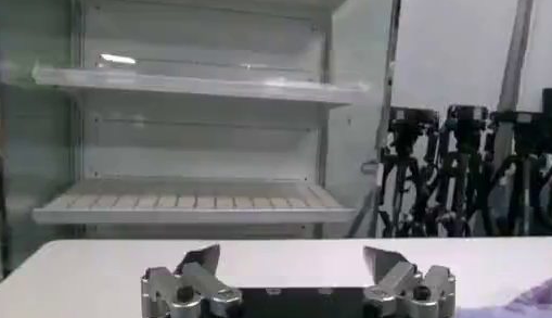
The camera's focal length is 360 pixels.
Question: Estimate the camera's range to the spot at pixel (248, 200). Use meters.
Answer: 1.163 m

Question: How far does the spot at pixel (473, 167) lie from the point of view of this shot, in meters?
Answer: 1.382 m

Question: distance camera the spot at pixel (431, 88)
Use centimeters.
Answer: 175.5 cm

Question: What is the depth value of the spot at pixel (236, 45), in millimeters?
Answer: 1348 mm

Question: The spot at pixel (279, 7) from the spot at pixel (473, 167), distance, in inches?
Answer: 37.6 in

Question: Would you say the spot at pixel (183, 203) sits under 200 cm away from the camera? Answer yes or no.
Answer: yes

